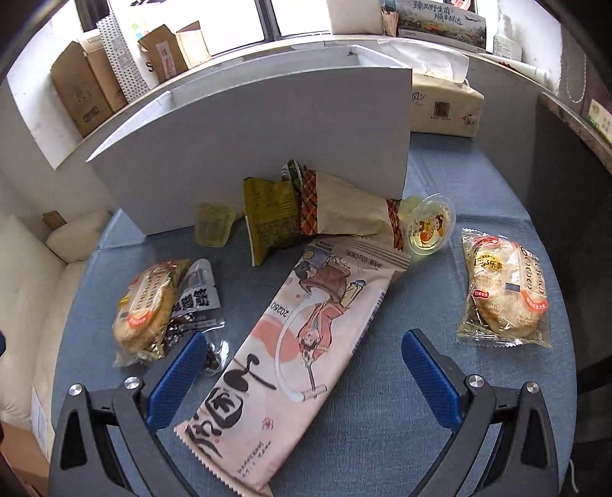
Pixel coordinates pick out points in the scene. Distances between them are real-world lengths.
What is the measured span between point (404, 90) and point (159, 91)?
46.5 centimetres

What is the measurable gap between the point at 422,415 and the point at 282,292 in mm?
115

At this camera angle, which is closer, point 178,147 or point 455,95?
point 178,147

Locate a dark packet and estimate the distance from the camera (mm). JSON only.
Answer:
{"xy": [197, 302], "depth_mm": 157}

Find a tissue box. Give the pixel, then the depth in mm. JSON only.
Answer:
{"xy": [444, 99], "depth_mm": 206}

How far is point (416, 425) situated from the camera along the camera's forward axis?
4.04 inches

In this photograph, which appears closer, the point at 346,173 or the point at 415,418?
the point at 415,418

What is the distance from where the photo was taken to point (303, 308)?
133 mm

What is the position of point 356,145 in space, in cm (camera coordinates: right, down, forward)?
(4.0, -8.6, 15.3)

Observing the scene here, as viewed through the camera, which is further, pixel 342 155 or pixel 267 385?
pixel 342 155

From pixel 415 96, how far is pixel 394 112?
0.16m

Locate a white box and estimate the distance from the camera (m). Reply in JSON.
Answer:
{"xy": [268, 134], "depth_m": 0.146}

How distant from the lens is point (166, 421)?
61 millimetres

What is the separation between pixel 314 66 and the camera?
23.6cm

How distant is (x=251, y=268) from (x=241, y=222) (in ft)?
0.18

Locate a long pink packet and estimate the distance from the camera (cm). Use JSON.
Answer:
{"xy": [302, 344], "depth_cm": 12.3}

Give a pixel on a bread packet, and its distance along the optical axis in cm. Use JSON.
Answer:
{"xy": [147, 310], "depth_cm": 13.8}

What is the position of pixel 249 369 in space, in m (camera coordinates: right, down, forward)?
(-0.029, 0.058, 0.118)

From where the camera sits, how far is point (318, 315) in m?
0.13

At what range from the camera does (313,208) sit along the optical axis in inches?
6.15

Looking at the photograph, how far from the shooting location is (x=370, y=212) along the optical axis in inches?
6.47

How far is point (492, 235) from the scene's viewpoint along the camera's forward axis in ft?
0.52
